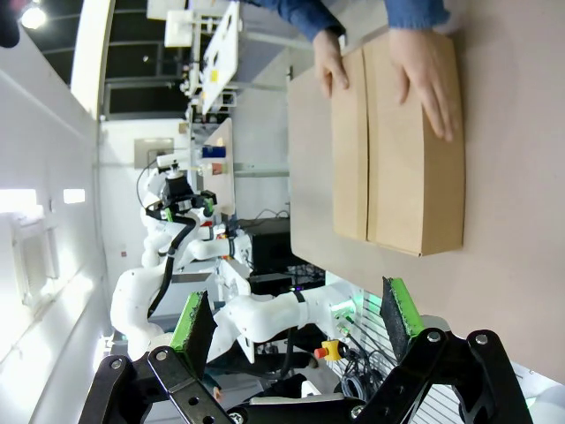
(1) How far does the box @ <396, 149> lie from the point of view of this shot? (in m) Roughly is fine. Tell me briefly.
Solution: Maybe 0.5 metres.
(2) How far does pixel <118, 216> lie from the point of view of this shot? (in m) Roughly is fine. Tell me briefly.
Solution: Maybe 5.6 metres.
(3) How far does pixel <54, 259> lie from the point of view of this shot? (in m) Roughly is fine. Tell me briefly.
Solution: Maybe 2.7 metres.
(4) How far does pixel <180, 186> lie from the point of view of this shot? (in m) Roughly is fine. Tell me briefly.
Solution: Maybe 0.8 metres.
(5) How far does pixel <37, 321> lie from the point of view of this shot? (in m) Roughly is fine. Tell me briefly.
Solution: Maybe 2.1 metres.
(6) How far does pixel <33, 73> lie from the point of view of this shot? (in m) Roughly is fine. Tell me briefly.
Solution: Maybe 2.2 metres.
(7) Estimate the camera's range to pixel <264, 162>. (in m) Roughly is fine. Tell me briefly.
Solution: Approximately 3.4 metres.
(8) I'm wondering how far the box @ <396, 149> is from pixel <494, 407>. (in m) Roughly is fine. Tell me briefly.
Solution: Close to 0.4 metres.
